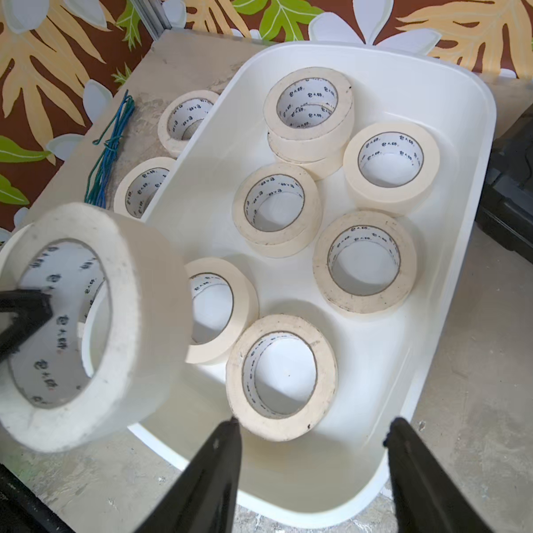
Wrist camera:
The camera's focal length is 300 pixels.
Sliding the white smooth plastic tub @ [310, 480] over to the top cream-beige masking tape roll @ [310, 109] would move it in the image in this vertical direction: up.
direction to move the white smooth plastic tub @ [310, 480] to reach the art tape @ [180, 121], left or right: left
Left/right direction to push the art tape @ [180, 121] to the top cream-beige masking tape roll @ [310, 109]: right.
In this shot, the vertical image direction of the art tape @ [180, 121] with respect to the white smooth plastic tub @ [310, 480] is up.
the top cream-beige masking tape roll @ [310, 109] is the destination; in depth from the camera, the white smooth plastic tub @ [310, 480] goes farther
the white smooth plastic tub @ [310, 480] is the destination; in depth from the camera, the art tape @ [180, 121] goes closer
